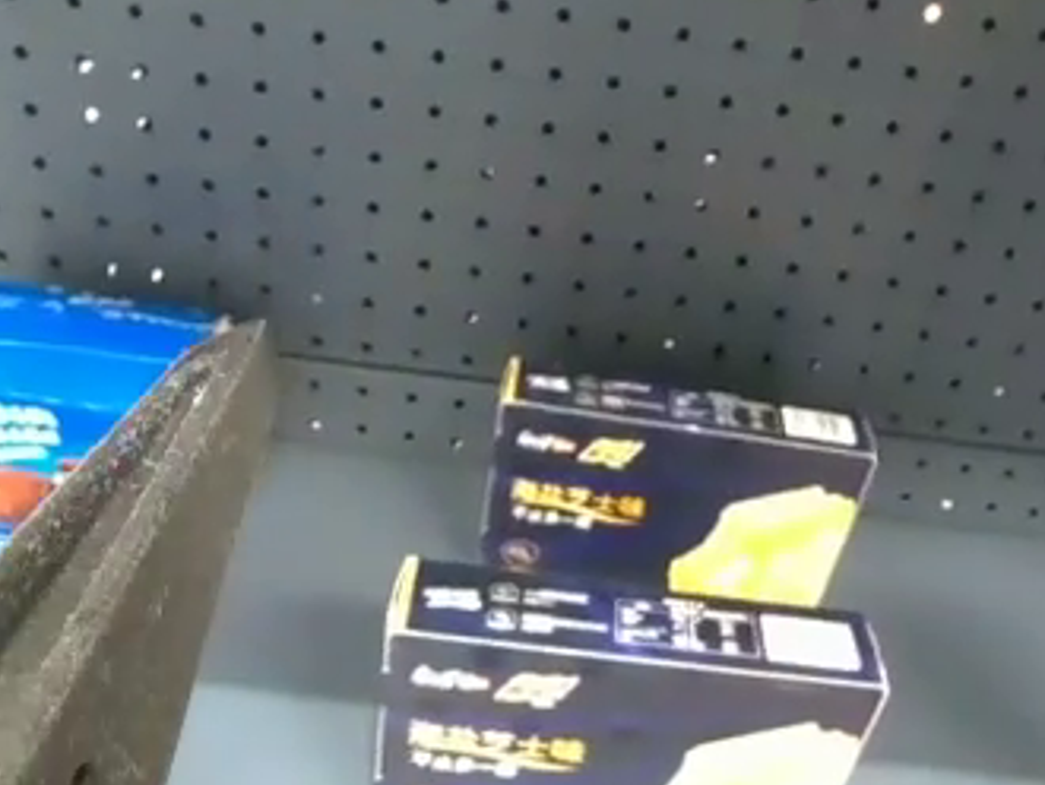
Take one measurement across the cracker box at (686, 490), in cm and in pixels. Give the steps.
Physical size: about 17.8 cm
Opposite edges: (493, 459), (852, 518)
Size in pixels = sqrt((852 - 493)^2 + (518 - 459)^2) = 364 px
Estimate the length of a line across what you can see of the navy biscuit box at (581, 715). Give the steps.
Physical size: about 17.7 cm
Opposite edges: (381, 692), (859, 749)
Size in pixels = sqrt((859 - 381)^2 + (749 - 692)^2) = 481 px
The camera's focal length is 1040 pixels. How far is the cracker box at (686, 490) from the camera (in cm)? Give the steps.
Depth = focal length * physical size / size in pixels = 1040 * 17.8 / 364 = 50.9 cm
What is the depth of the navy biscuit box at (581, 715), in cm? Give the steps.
Depth = focal length * physical size / size in pixels = 1040 * 17.7 / 481 = 38.3 cm
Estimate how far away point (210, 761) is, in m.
0.424
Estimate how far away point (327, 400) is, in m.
0.570
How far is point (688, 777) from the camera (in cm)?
39.4
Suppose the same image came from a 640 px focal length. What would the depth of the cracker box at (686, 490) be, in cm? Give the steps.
Depth = focal length * physical size / size in pixels = 640 * 17.8 / 364 = 31.3 cm
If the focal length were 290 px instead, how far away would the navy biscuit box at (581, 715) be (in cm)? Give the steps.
Depth = focal length * physical size / size in pixels = 290 * 17.7 / 481 = 10.7 cm
